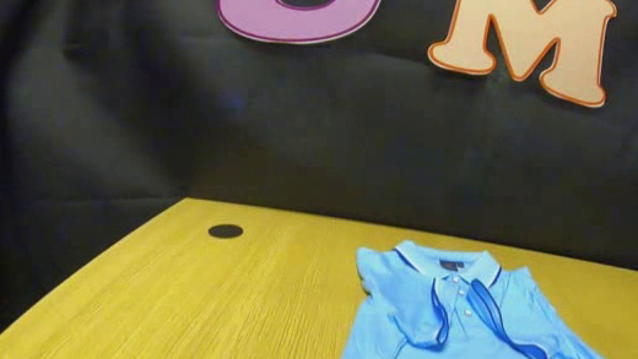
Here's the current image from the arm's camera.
From the camera, how far is the surface at (69,163), in mm? Roughly is fine. Write numbers in words.
Answer: Six hundred sixty-two millimetres
In this image, is the surface at (134,97) over 2000 millimetres away from the camera? Write 1 for yes and 0 for no.
Answer: 0
If you measured straight from the surface at (134,97) to the surface at (166,134) with a ruler, what would you get, in mm? Roughly is fine. Write numbers in words.
Answer: One hundred six millimetres
Depth-wise, the surface at (166,134) or the surface at (122,268): which comes first?
Answer: The surface at (122,268)
What's the z-distance of the surface at (447,199) from the camera, in mm? Roughly is fine. Write numbers in words.
Answer: Six hundred forty millimetres
The surface at (69,163) and the surface at (122,268): distance, in mm? Roughly is fine. Write numbers in words.
Answer: Three hundred seventy-one millimetres
Estimate depth: the surface at (611,243). Report lengths in mm. Roughly is fine. Write numbers in words.
Answer: Five hundred eighty-seven millimetres
Say the depth of the surface at (507,119). Report lengths in mm. Roughly is fine. Write numbers in words.
Answer: Five hundred ninety-seven millimetres
